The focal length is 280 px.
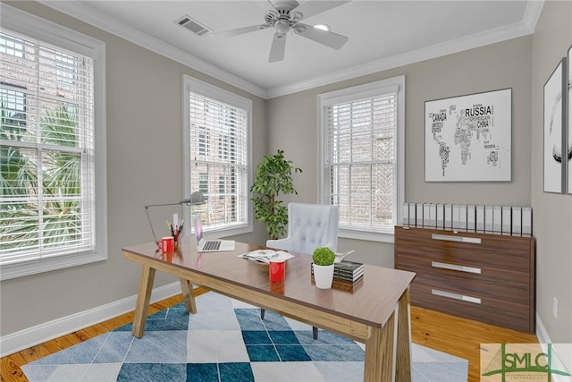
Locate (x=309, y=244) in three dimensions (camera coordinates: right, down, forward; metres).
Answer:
(0.23, 0.51, 2.68)

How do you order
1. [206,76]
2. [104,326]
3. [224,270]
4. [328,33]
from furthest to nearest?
[206,76] → [104,326] → [328,33] → [224,270]

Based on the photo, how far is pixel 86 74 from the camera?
8.14ft

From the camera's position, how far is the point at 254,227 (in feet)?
14.0

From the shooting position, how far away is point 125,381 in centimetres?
177

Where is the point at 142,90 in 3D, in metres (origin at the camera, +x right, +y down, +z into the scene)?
(-1.47, -1.02, 2.88)

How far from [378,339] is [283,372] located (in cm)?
102

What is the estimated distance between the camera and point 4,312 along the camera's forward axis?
204 centimetres

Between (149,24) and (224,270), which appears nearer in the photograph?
(224,270)

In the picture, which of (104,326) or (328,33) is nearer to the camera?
(328,33)

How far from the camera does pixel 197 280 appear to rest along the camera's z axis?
1689 mm

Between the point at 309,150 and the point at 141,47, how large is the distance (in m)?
2.33

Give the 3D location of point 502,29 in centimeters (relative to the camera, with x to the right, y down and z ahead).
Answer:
(205, -153, 265)

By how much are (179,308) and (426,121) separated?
10.8 feet

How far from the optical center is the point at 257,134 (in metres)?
4.36

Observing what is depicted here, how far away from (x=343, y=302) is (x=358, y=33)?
2.61 metres

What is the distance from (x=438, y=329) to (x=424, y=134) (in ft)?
6.44

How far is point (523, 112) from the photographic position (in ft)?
8.58

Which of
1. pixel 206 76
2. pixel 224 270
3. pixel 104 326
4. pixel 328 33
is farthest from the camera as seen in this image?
pixel 206 76

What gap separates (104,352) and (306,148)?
3148mm

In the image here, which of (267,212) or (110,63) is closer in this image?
(110,63)

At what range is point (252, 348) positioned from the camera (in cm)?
213

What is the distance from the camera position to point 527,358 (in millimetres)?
2031
